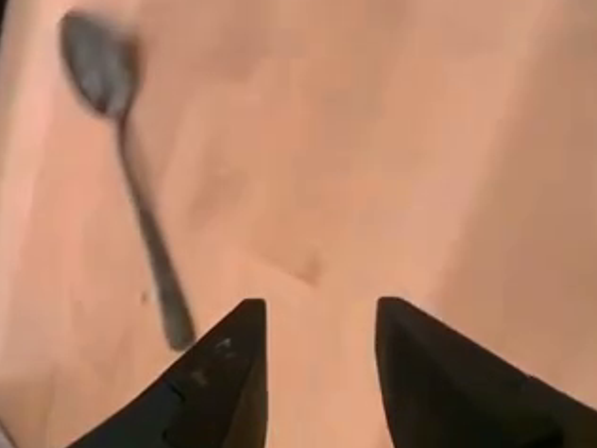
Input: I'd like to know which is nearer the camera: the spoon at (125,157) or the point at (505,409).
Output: the point at (505,409)
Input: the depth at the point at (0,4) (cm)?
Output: 34.3 cm
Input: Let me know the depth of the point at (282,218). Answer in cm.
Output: 24.7 cm
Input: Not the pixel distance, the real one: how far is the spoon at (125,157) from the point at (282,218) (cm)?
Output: 9.5 cm
